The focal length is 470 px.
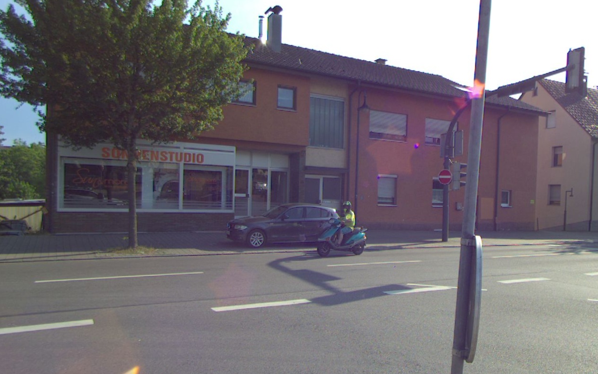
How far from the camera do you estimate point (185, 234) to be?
17.1 meters

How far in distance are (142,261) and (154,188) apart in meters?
8.01

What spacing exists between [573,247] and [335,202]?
34.1 ft

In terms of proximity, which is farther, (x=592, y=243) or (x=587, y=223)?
(x=587, y=223)

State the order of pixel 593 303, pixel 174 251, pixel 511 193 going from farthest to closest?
pixel 511 193 > pixel 174 251 > pixel 593 303

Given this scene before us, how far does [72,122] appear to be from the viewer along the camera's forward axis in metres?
14.9

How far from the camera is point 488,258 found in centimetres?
1254

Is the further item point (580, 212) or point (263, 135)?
point (580, 212)

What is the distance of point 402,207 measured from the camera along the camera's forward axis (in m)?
23.7

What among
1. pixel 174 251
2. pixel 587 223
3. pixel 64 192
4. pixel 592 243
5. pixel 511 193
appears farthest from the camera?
pixel 587 223

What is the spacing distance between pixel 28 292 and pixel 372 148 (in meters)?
17.6

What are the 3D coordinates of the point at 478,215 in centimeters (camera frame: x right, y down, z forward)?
(1029, 158, 2598)

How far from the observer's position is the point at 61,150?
17.3m

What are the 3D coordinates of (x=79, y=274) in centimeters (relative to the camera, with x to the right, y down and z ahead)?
(-422, 163, 935)

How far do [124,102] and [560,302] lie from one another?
11.4 metres

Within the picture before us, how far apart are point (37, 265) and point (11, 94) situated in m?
4.59

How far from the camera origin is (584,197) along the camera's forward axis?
97.1 feet

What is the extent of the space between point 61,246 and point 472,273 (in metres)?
11.2

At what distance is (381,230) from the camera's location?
21.1 meters

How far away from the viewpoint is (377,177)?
2327 centimetres

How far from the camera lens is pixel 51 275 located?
363 inches

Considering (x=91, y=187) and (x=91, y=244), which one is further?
(x=91, y=187)

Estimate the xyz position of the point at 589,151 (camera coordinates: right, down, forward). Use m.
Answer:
(19.26, -2.26, 29.69)
